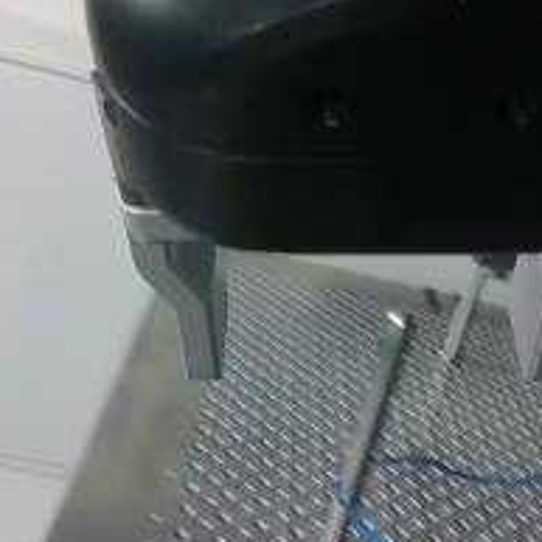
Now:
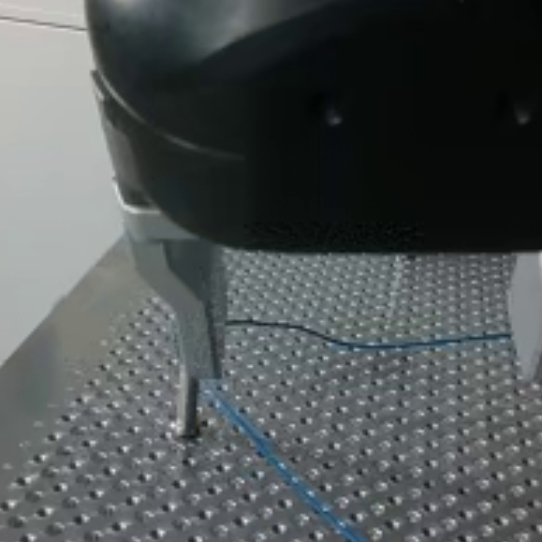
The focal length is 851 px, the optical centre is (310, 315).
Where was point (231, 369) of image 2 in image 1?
[331, 512]
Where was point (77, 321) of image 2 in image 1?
[131, 443]
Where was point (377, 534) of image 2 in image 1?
out of view
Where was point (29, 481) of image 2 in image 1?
out of view
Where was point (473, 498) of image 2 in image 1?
out of view
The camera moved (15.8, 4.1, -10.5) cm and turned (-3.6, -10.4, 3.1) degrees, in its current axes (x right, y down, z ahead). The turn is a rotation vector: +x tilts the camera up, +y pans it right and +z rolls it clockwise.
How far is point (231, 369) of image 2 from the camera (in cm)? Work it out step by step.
Same point in image 1: (331, 512)
Lens distortion: small
With the camera's turn undone = (331, 512) rotated by (3.6, 10.4, -3.1) degrees = (496, 454)
Shift in x = 496 - 231 = 265 px
Pixels from centre = 496 - 310 = 186 px
Depth = (focal length * move right - pixels from centre * move ahead) / shift = (851 * 15.8 - 186 * (-10.5)) / 265 = (13445.8 - (-1953)) / 265 = 15398.8 / 265 = 58.1 cm
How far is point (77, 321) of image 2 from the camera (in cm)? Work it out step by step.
Same point in image 1: (131, 443)
Lens distortion: small
With the camera's turn undone = (131, 443) rotated by (3.6, 10.4, -3.1) degrees = (294, 392)
Shift in x = 294 - 77 = 217 px
Pixels from centre = 294 - 310 = -16 px
Depth = (focal length * move right - pixels from centre * move ahead) / shift = (851 * 15.8 - (-16) * (-10.5)) / 217 = (13445.8 - 168) / 217 = 13277.8 / 217 = 61.2 cm
